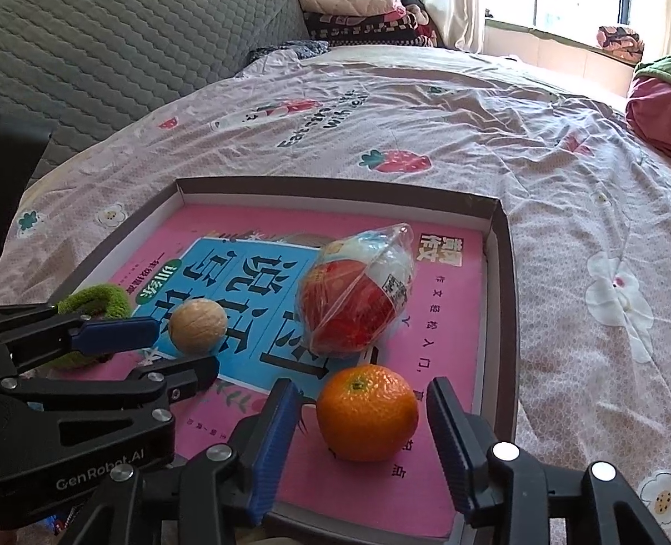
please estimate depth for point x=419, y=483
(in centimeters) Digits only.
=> 11.6
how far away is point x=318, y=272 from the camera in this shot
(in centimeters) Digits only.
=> 15.3
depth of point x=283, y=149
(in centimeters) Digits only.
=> 40.3
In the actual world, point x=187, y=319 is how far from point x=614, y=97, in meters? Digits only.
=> 1.434
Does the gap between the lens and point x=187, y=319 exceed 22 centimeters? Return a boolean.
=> False
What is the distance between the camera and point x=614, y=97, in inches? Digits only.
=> 31.9
